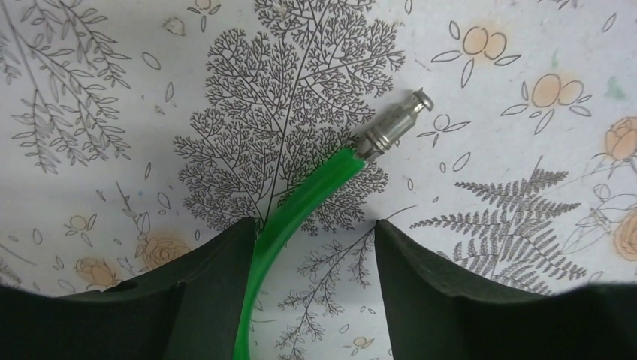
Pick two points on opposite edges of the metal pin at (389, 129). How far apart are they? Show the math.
Real size ≈ 3.6 cm
Opposite edges: (358, 156), (429, 97)
Size in pixels = √((429 - 358)² + (156 - 97)²) = 92 px
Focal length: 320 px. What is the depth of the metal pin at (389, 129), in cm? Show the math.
Distance from the camera = focal length × real size / size in pixels = 320 × 3.6 / 92 = 12.5 cm
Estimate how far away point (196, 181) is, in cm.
14.1
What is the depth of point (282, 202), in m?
0.146
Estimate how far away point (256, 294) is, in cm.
16.5
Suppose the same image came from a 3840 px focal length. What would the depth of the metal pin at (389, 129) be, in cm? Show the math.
Distance from the camera = focal length × real size / size in pixels = 3840 × 3.6 / 92 = 150.3 cm
